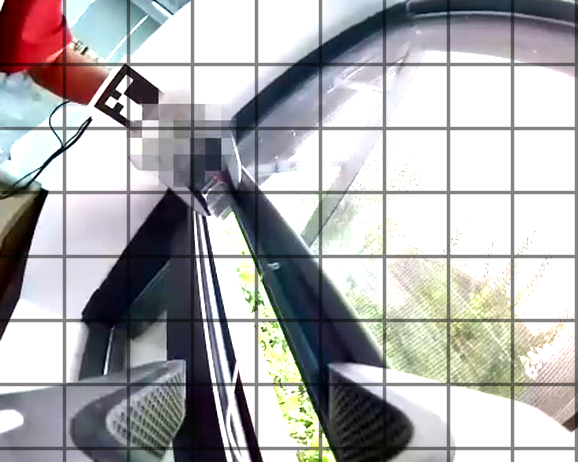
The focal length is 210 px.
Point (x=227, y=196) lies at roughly 26.7 cm from the camera.
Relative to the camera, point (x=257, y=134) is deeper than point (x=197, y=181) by 17.0 cm.
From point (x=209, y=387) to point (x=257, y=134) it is 43.3 cm.
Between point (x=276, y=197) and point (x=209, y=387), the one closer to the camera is point (x=209, y=387).
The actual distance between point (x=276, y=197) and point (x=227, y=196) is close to 28.8 cm.
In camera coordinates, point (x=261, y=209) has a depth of 15.9 cm.
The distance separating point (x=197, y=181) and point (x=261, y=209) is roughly 13.6 cm.
